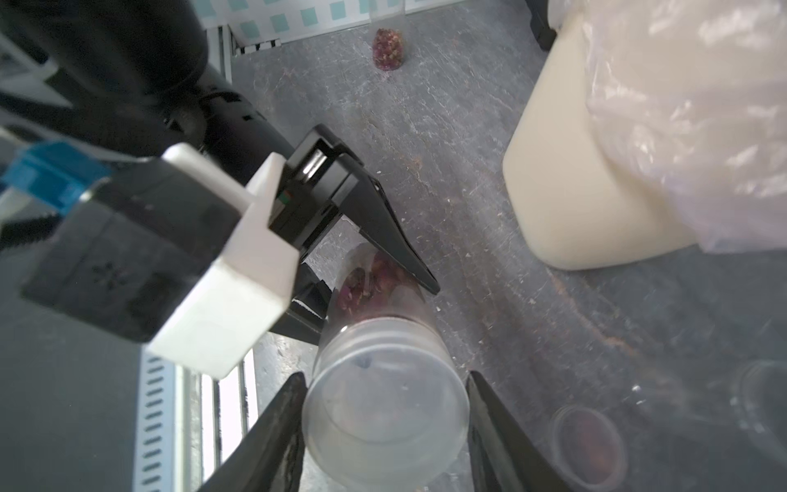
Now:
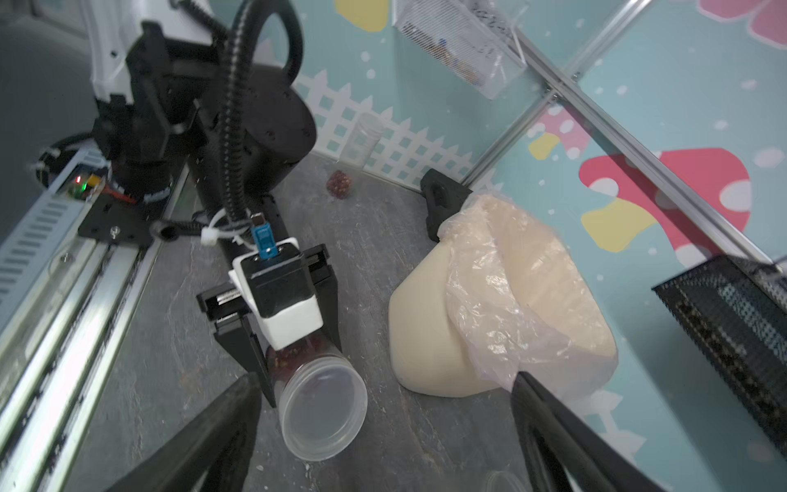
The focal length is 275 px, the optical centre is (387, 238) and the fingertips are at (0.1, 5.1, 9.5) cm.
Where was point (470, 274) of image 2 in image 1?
[646, 50]
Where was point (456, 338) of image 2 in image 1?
[635, 189]
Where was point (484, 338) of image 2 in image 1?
[721, 173]
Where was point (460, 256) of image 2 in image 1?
[610, 26]
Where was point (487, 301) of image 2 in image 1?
[712, 86]
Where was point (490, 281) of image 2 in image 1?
[715, 34]
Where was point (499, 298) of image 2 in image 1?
[753, 61]
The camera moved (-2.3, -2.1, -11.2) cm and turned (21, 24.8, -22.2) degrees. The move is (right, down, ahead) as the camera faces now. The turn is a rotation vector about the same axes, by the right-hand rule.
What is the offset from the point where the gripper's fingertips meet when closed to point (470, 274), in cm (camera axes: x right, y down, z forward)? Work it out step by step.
In image 1: (646, 50)
Lens distortion: small, but non-square pixels can throw off triangulation
Depth ≈ 31.2 cm
Right of the camera ≈ 9.4 cm
Down from the camera ≈ 3.8 cm
Offset = (right, down, depth) - fingertips = (9.4, 3.8, 31.2) - (0.1, 5.1, 9.5) = (9.3, -1.3, 21.7) cm
Is that point where the fingertips would close? no
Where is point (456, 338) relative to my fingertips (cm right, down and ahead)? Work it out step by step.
In image 1: (635, 189)
Lens distortion: small, but non-square pixels can throw off triangulation
Depth ≈ 34.0 cm
Right of the camera ≈ 8.6 cm
Down from the camera ≈ 11.6 cm
Offset = (right, down, depth) - fingertips = (8.6, 11.6, 34.0) - (0.1, 5.1, 9.5) = (8.5, 6.5, 24.5) cm
Is that point where the fingertips would close? no
